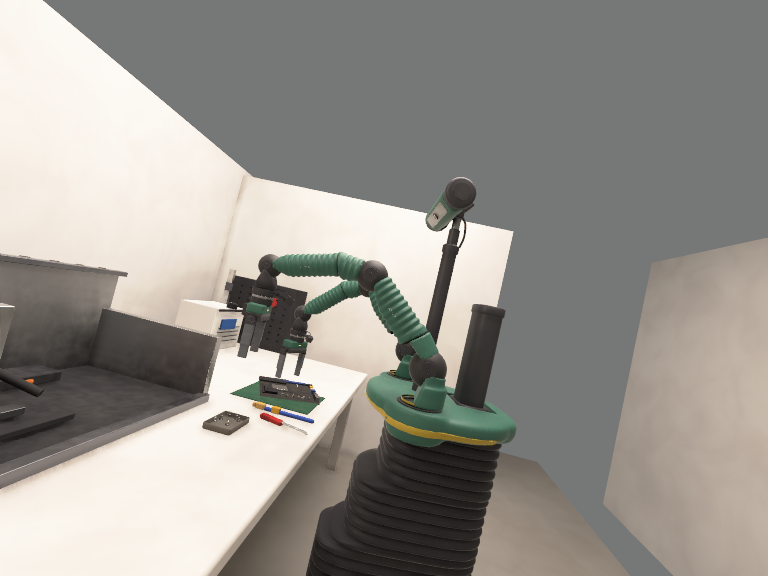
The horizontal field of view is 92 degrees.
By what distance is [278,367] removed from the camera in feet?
5.022

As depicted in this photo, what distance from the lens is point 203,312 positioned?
7.695ft

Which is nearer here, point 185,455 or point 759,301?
point 185,455

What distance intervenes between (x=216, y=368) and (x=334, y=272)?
1281 mm

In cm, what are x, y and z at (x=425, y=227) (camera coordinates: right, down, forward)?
(35.1, -51.1, 315.8)

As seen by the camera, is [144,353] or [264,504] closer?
[264,504]

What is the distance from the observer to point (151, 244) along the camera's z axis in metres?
2.436

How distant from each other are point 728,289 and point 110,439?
133.62 inches

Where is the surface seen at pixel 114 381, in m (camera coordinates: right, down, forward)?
(-1.021, 0.354, 1.417)

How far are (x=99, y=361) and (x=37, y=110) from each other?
1116mm

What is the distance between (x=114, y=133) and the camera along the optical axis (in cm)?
199.2

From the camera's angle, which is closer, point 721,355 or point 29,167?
point 29,167

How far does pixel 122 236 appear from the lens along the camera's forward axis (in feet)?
7.203

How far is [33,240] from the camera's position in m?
1.712

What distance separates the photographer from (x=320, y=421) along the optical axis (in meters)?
1.572

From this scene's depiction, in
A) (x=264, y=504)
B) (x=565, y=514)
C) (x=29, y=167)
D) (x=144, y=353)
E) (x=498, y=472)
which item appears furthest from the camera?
(x=498, y=472)

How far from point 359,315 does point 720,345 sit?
2515 millimetres

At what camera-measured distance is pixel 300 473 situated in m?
2.576

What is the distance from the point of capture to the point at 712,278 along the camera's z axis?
264.6 centimetres

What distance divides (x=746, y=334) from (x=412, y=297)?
215.3 centimetres

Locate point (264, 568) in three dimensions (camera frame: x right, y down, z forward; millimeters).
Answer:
(-530, 1244, 1658)

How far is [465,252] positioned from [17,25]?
2782 mm

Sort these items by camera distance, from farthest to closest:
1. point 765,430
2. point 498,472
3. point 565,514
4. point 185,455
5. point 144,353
point 498,472 > point 565,514 > point 765,430 > point 144,353 > point 185,455
